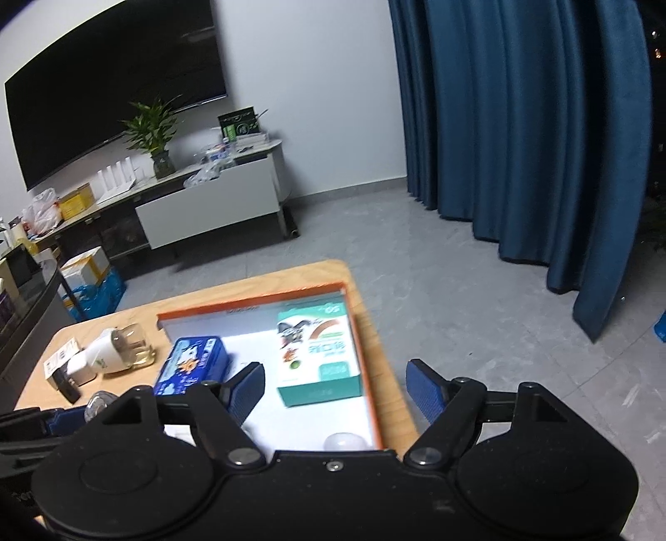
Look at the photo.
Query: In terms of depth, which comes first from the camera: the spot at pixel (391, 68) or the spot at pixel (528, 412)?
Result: The spot at pixel (528, 412).
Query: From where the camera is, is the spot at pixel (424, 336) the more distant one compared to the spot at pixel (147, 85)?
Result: No.
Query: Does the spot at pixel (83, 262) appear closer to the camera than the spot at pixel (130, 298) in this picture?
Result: Yes.
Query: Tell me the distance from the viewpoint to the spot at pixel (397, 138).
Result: About 1593 mm.
